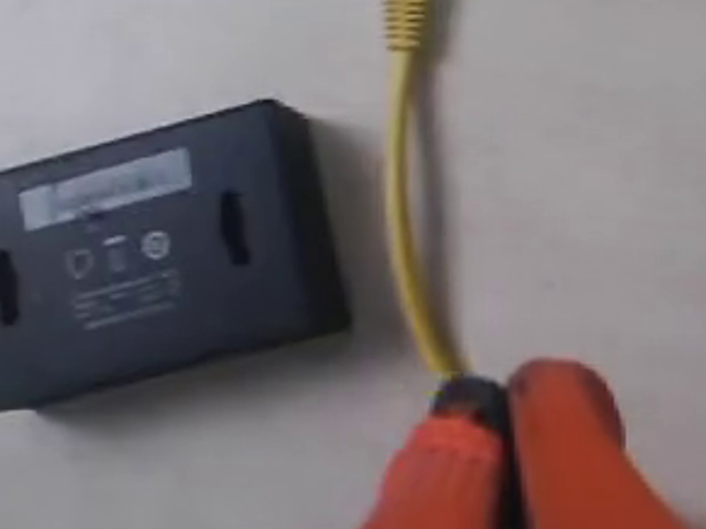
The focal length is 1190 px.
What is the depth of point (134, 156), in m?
0.268
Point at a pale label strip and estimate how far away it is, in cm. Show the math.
Location: (105, 185)
Opposite edges: (20, 212), (191, 166)
Size in pixels = sqrt((191 - 20)^2 + (212 - 166)^2) = 177 px
True size: about 4.1 cm
Depth = focal length * true size / size in pixels = 1190 * 4.1 / 177 = 27.6 cm
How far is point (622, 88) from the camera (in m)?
0.274
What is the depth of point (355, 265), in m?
0.278
